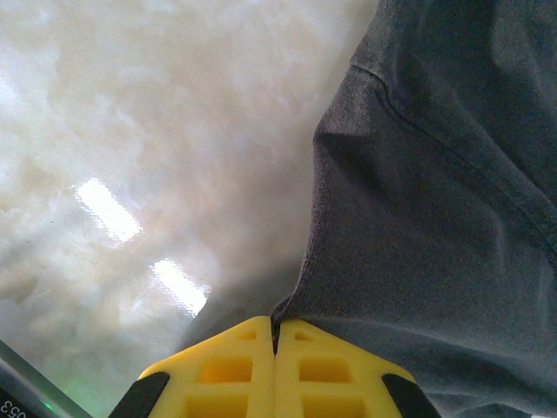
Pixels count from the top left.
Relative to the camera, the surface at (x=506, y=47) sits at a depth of 15 centimeters.
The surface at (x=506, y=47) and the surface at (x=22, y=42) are 19 centimeters apart.
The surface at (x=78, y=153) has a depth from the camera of 14 centimeters.
